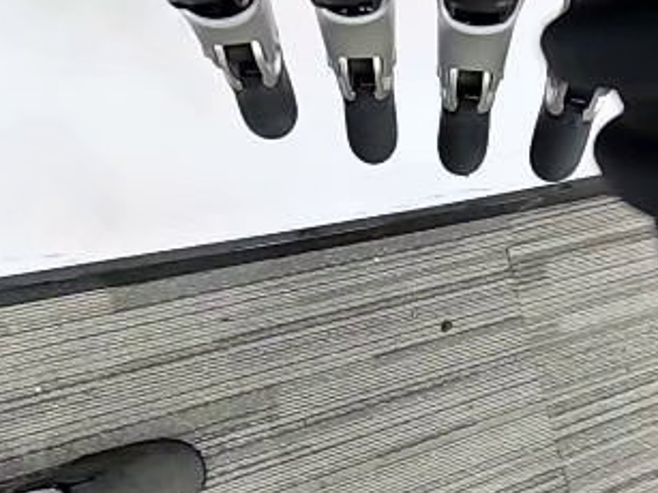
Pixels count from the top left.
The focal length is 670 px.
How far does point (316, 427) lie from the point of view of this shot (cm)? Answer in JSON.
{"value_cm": 59.3}
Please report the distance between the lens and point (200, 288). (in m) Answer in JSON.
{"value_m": 0.590}
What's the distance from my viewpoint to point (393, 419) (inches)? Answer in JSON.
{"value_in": 24.1}
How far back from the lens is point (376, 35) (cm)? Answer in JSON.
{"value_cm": 15.3}
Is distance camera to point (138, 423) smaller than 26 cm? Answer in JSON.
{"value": false}
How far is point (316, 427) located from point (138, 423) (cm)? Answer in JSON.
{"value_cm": 14.7}
